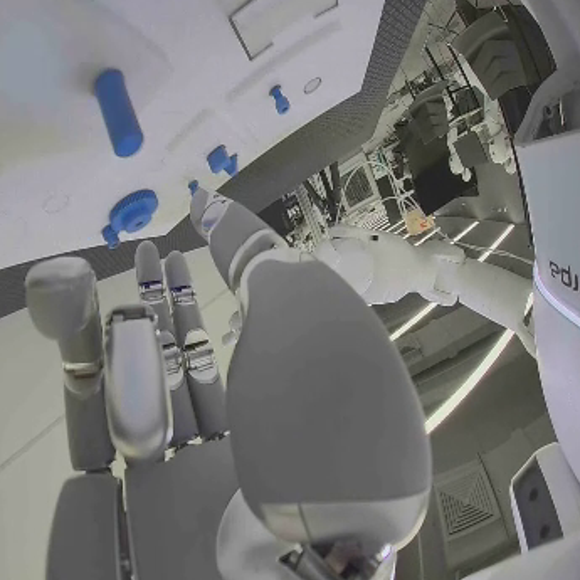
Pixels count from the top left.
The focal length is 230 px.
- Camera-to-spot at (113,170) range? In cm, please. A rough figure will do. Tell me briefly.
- About 15 centimeters from the camera.
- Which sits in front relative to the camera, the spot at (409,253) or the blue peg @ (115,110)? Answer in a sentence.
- I'd say the blue peg @ (115,110).
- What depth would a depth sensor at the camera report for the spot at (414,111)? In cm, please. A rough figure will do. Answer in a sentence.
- That's 157 centimeters.
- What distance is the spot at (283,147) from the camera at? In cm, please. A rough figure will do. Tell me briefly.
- Estimated at 35 centimeters.
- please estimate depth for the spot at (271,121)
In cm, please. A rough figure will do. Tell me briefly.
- Somewhere near 24 centimeters.
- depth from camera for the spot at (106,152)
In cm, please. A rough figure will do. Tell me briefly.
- Roughly 12 centimeters.
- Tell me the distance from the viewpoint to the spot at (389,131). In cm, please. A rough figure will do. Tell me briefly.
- Estimated at 248 centimeters.
